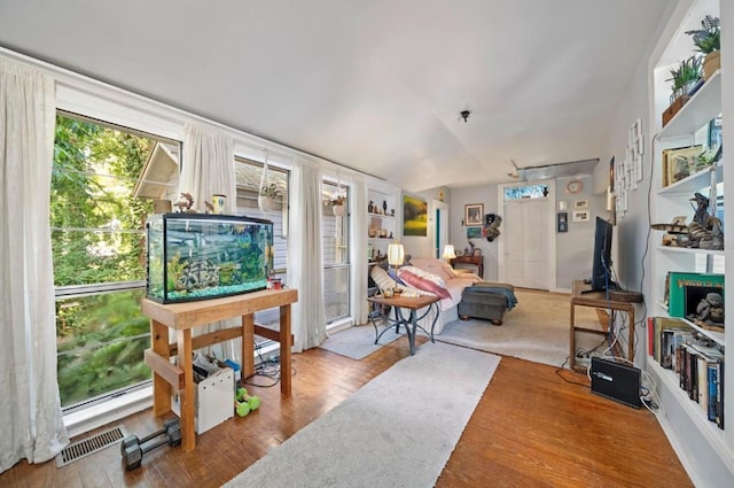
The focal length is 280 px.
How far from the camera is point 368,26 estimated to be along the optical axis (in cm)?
181

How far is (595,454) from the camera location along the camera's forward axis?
1.59 meters

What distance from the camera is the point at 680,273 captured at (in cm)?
157

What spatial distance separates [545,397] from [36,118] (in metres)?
3.84

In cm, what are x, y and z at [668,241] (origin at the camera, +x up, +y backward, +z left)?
(1, -176, -190)

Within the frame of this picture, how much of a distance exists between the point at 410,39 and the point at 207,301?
2269mm

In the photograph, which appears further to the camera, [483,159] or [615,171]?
[483,159]

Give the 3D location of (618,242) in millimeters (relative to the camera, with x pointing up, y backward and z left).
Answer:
(13, -3248, -2931)

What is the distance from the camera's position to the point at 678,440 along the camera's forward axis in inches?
63.8

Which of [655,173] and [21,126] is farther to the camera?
[655,173]

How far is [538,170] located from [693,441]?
4.85 m

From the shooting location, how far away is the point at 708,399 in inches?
52.5

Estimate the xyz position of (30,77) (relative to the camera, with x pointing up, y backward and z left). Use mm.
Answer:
(950, -1594, 1923)

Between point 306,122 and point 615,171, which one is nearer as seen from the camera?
point 306,122

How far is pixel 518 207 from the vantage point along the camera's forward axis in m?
6.62

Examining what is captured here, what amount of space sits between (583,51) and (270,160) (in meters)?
2.91

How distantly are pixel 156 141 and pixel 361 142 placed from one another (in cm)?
200

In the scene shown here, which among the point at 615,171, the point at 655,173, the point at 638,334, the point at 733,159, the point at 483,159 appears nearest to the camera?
the point at 733,159

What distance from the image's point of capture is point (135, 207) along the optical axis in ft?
7.32

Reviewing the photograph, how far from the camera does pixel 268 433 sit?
5.94 ft

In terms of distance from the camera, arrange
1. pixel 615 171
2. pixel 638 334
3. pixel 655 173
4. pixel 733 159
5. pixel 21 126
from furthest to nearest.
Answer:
pixel 615 171
pixel 638 334
pixel 655 173
pixel 21 126
pixel 733 159

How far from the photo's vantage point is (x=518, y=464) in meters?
1.52

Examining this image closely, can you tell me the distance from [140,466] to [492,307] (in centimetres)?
385
